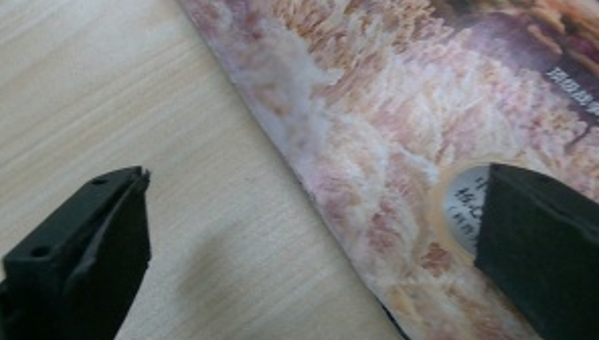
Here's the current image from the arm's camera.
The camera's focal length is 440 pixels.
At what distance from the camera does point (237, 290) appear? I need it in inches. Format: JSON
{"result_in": 4.4}
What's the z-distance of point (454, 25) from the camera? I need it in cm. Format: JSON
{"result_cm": 13.3}
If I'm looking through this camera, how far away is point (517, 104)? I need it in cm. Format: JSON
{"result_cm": 12.3}
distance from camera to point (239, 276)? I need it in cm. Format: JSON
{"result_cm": 11.4}
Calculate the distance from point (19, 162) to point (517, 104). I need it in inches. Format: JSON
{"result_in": 5.9}
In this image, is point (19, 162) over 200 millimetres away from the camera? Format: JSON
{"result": false}
